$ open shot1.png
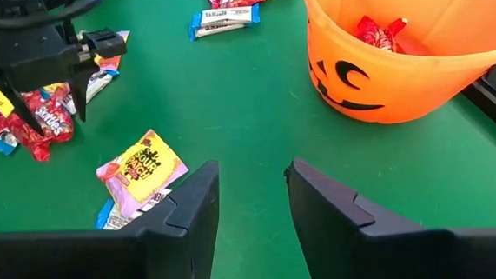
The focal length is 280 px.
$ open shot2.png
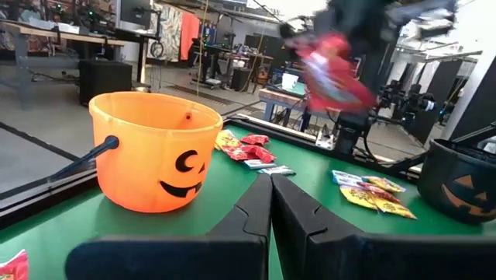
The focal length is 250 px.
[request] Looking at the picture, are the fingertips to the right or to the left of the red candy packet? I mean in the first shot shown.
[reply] left
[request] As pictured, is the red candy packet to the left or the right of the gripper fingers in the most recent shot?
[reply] left
